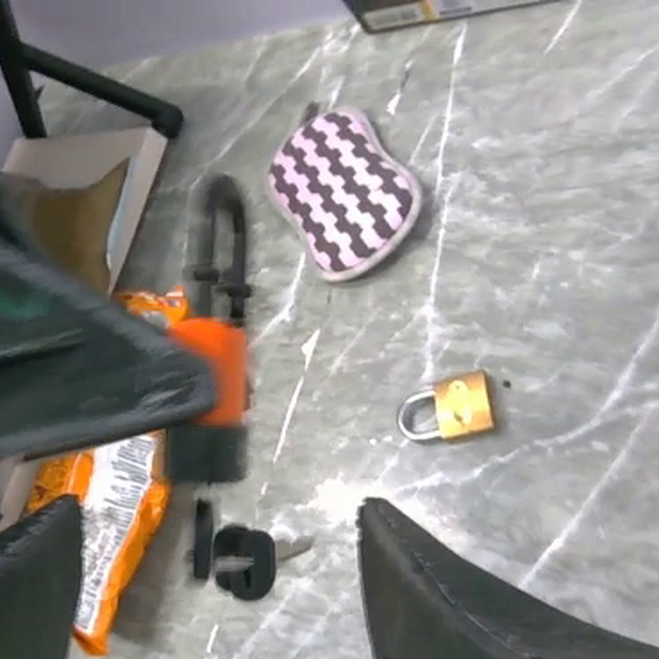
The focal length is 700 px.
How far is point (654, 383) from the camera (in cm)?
36.5
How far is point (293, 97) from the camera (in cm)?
58.6
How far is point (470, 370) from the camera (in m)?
0.43
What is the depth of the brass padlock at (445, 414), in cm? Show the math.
True span ~ 3.5 cm
Endpoints: (438, 382), (451, 438)
Span in pixels = sqrt((451 - 438)**2 + (438 - 382)**2) = 57 px
Distance from the camera = focal length * true span / span in pixels = 700 * 3.5 / 57 = 43.0 cm
